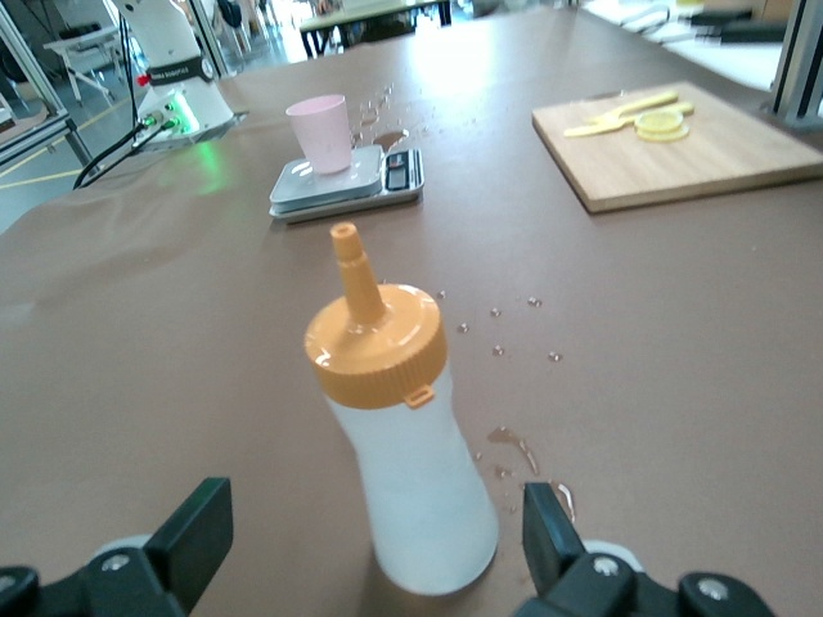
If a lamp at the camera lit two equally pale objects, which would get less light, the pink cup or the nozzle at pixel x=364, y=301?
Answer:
The pink cup
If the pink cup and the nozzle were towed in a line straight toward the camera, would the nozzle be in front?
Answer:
Yes
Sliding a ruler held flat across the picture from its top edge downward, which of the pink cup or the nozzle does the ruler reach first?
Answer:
The pink cup
